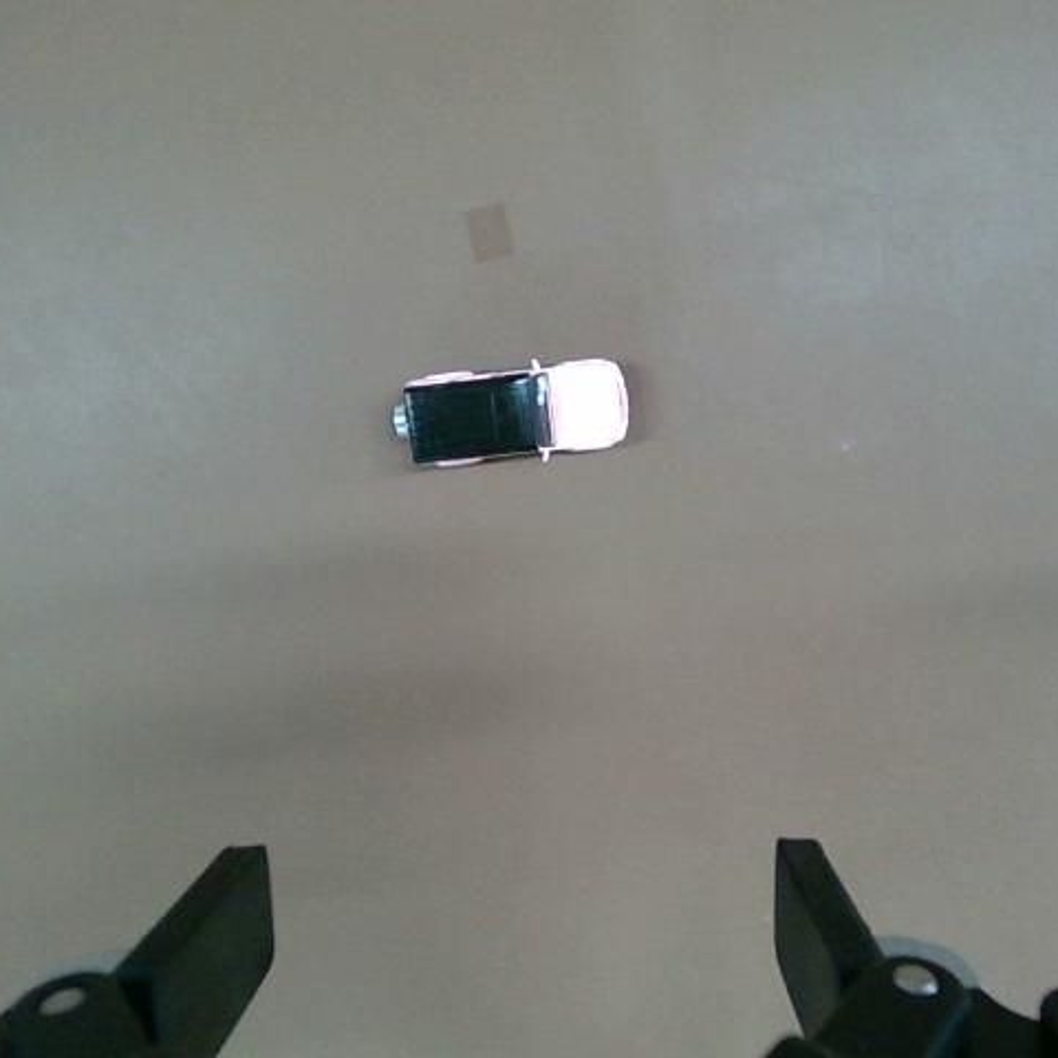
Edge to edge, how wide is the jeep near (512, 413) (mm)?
48 mm wide.
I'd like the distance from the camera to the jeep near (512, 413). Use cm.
Approximately 48.0 cm.
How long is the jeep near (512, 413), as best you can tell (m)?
I'd guess 0.134 m.
